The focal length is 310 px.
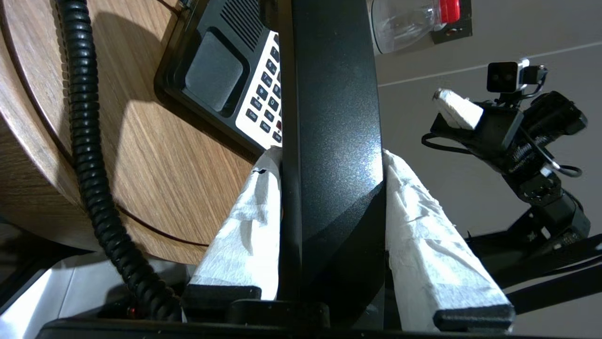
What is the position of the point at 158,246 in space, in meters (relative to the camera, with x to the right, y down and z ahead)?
(-0.114, 0.057, 0.236)

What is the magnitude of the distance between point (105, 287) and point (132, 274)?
538 mm

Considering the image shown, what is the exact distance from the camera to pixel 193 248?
0.266 m

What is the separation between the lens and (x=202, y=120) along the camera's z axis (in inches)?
10.82

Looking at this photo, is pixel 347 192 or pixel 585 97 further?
pixel 585 97

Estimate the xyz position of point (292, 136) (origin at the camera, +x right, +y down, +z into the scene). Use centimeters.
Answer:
(-0.4, -1.1, 9.4)

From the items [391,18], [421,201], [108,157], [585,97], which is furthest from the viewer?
[585,97]

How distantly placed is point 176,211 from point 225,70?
12.6 centimetres

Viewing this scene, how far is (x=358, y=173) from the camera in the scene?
0.097m

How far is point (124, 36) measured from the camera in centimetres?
22.0

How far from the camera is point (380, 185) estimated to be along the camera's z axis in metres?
0.099

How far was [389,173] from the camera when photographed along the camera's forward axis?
0.098 metres

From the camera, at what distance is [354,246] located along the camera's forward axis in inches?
3.71

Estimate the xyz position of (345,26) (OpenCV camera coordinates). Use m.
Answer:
(0.014, -0.051, 0.105)

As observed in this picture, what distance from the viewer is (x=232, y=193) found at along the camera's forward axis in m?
0.312

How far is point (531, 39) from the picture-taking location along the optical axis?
81.6 cm

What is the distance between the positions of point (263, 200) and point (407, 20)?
36.3 centimetres

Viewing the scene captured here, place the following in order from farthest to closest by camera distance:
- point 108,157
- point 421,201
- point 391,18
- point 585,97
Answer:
point 585,97 → point 391,18 → point 108,157 → point 421,201

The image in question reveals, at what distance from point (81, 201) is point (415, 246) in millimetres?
203

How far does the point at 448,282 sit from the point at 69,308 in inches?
25.51

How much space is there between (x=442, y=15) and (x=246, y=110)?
0.820ft

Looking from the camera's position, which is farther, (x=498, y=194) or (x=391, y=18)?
(x=498, y=194)
